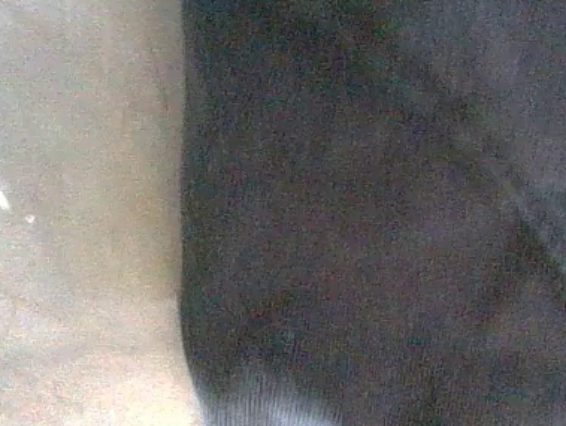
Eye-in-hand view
Depth estimate for the spot at (90, 154), please. Measure in centimeters.
In this image, the depth of the spot at (90, 154) is roughly 9.5 cm.
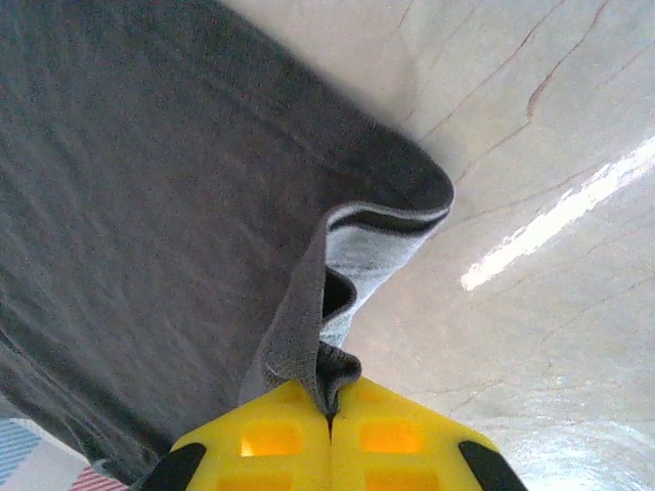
Depth estimate for the spot at (200, 71), please. Measure in centimeters.
In this image, the depth of the spot at (200, 71) is roughly 12.9 cm.
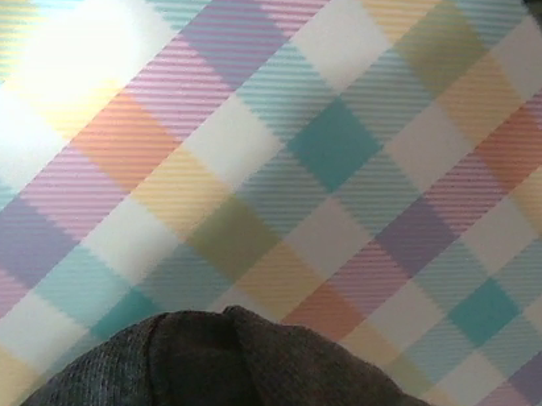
Depth estimate for the spot at (454, 214), please. Measure in centimeters.
In this image, the depth of the spot at (454, 214) is roughly 67.5 cm.
